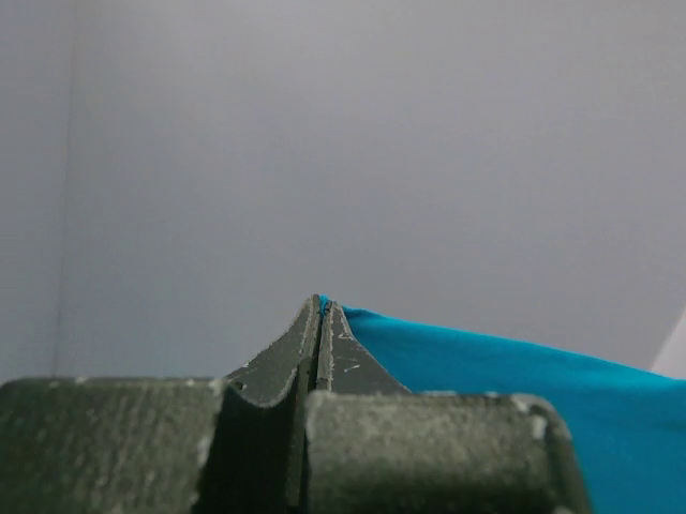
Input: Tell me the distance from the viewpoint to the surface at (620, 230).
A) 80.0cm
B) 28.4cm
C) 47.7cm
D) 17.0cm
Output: A) 80.0cm
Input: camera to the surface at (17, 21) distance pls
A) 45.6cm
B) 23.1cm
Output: A) 45.6cm
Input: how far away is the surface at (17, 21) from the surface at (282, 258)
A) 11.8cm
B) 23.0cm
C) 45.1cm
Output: C) 45.1cm
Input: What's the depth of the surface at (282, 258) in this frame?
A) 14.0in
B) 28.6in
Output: B) 28.6in
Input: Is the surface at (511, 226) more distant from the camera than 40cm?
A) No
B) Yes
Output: B) Yes
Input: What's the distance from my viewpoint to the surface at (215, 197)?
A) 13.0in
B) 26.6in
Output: B) 26.6in
